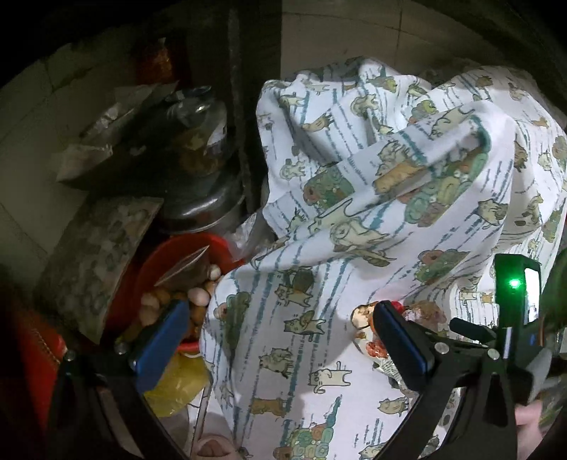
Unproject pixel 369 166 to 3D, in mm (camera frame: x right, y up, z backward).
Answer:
(85, 71, -191)

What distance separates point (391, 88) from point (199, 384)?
603mm

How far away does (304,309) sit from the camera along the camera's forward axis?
23.9 cm

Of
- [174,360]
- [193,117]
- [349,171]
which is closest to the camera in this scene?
[349,171]

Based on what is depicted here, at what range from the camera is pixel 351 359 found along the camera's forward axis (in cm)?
22.4

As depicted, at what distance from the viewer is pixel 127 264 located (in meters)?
0.295

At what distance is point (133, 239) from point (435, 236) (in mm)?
431

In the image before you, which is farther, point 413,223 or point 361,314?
point 361,314

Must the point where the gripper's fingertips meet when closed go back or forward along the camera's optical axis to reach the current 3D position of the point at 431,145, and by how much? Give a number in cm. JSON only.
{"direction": "back", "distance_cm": 1.9}

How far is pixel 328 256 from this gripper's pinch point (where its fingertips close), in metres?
0.060

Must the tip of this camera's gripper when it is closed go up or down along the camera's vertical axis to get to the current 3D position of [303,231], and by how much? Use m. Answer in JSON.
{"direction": "up", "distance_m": 0.041}

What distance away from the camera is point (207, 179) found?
0.317 meters

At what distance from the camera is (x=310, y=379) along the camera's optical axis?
212 mm

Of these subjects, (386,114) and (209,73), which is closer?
(386,114)

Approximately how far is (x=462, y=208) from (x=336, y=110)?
0.644 ft

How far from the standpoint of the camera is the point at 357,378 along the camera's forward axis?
0.210m

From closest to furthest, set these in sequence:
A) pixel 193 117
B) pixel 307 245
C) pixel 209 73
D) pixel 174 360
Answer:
pixel 307 245 < pixel 193 117 < pixel 209 73 < pixel 174 360

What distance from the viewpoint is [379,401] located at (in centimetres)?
18.9

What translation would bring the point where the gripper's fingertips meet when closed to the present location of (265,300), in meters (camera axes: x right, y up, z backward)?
(-0.018, -0.038, -0.115)

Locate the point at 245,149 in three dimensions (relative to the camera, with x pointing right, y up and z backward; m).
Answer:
(-0.067, 0.165, -0.375)

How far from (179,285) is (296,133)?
349 mm

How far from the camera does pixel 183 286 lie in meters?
0.407

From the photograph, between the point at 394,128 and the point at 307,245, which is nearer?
the point at 307,245

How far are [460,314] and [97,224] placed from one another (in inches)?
27.65

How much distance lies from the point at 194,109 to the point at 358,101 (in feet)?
0.697

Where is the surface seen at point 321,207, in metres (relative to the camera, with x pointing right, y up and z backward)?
(0.047, 0.036, -0.249)

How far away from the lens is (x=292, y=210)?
0.285 m
